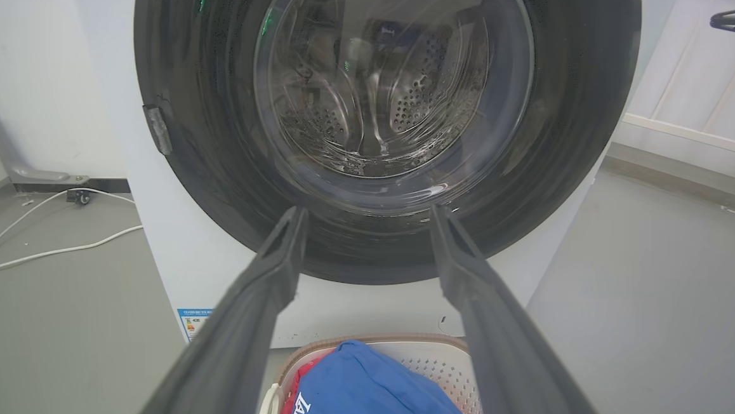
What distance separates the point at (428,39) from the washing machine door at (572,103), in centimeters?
About 17.5cm apart.

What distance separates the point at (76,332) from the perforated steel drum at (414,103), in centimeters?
About 76.6cm apart.

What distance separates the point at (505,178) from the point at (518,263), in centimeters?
About 19.7cm apart.

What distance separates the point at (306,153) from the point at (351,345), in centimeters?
About 27.2cm apart.

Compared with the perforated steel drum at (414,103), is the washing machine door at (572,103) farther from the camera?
No.

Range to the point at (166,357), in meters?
It's about 0.578m away.

